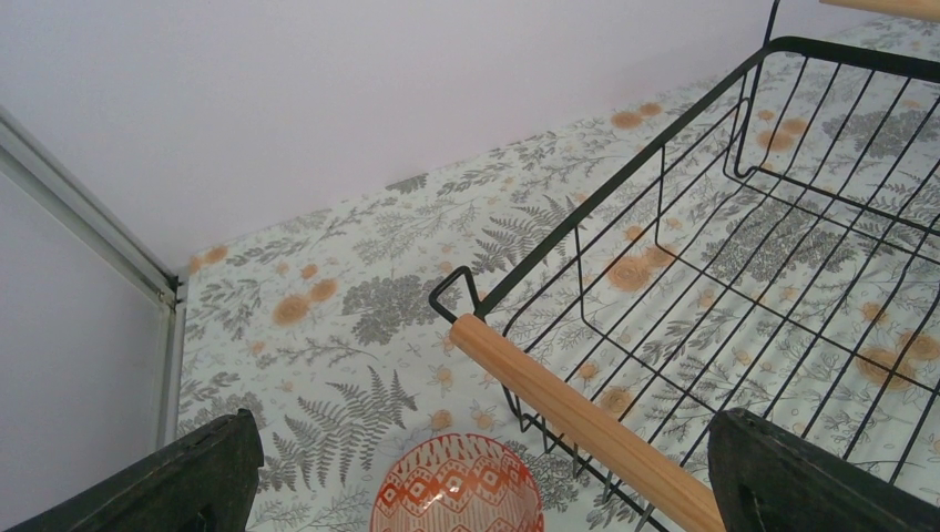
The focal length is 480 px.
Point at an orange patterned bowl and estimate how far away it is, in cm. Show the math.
Pixel: (458, 487)
Edges: (382, 483), (534, 483)
Size in pixels = 534 − 382 = 152 px
True size ≈ 10.8 cm
Depth = focal length × true size / size in pixels = 480 × 10.8 / 152 = 34.1 cm
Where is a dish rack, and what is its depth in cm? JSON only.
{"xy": [703, 298], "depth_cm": 45.9}
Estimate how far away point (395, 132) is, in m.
0.590
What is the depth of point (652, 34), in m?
0.607
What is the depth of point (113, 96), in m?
0.458
